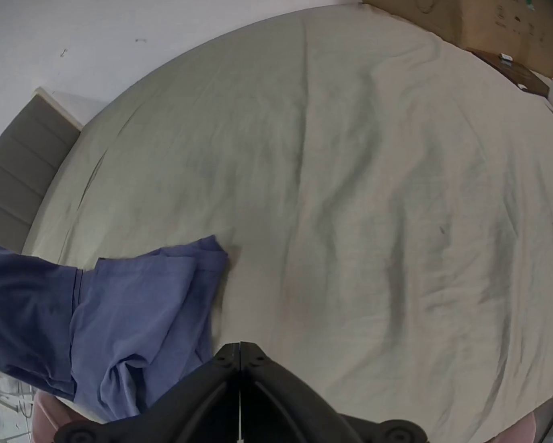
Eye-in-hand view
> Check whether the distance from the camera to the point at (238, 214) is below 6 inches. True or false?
false
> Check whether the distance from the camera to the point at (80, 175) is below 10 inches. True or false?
false
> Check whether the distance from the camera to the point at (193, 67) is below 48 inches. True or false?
true
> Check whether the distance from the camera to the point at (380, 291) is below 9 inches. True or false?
true
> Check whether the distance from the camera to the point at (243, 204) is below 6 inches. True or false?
false
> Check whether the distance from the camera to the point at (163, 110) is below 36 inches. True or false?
true
